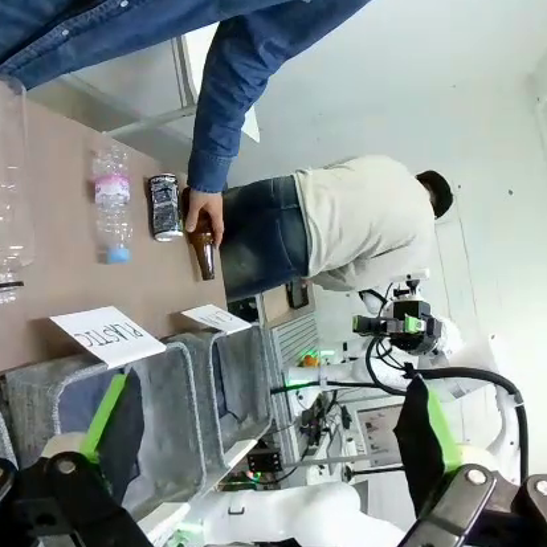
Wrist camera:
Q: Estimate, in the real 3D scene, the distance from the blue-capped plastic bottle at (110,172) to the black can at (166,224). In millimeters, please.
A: about 168 millimeters
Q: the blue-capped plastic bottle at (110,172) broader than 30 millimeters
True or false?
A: true
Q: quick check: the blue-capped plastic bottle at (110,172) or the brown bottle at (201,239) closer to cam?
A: the blue-capped plastic bottle
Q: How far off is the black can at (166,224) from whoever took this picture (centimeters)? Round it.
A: about 81 centimeters
